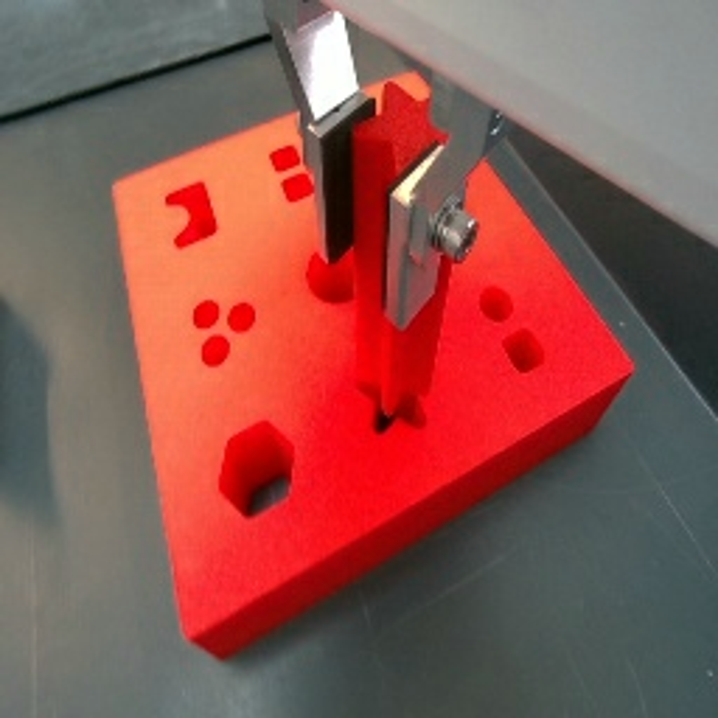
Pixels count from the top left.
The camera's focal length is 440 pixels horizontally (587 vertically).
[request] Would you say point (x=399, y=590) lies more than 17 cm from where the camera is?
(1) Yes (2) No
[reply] (1)
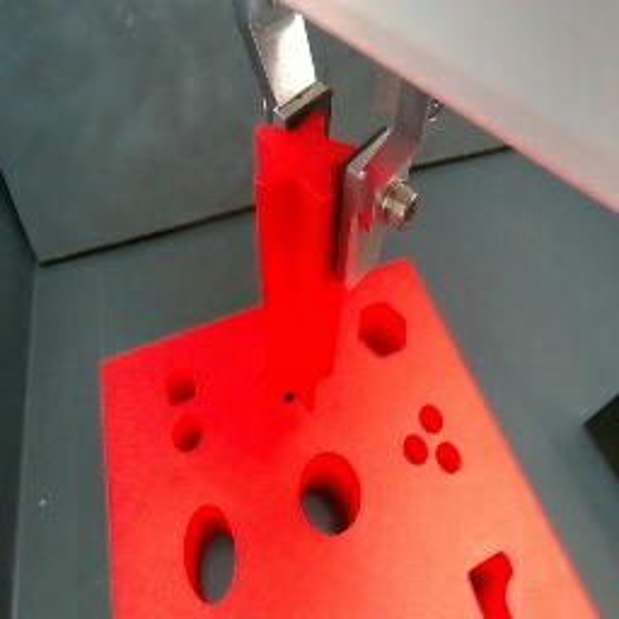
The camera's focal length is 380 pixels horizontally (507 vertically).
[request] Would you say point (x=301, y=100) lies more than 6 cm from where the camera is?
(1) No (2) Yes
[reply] (2)
